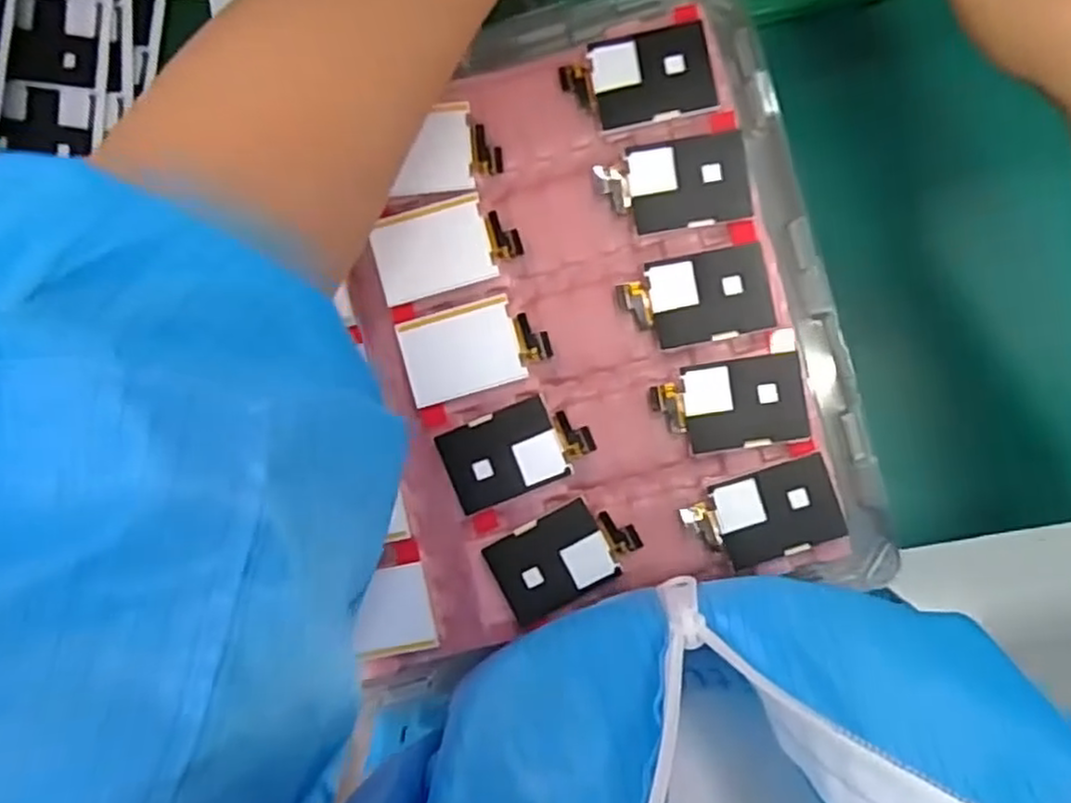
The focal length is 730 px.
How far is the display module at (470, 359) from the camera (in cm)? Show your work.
Endpoints: (405, 369), (517, 336)
Physical size: about 4.7 cm
Apparent size = sqrt((517 - 405)^2 + (369 - 336)^2) = 117 px
Depth = focal length * physical size / apparent size = 730 * 4.7 / 117 = 29.3 cm
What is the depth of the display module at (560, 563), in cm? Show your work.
Endpoints: (500, 592), (607, 534)
Physical size: about 4.8 cm
Apparent size = sqrt((607 - 500)^2 + (592 - 534)^2) = 122 px
Depth = focal length * physical size / apparent size = 730 * 4.8 / 122 = 28.7 cm
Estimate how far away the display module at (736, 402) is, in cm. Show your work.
Endpoints: (677, 412), (805, 394)
Physical size: about 5.0 cm
Apparent size = sqrt((805 - 677)^2 + (412 - 394)^2) = 129 px
Depth = focal length * physical size / apparent size = 730 * 5.0 / 129 = 28.3 cm
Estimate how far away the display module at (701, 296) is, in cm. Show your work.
Endpoints: (648, 309), (770, 284)
Physical size: about 4.9 cm
Apparent size = sqrt((770 - 648)^2 + (309 - 284)^2) = 125 px
Depth = focal length * physical size / apparent size = 730 * 4.9 / 125 = 28.6 cm
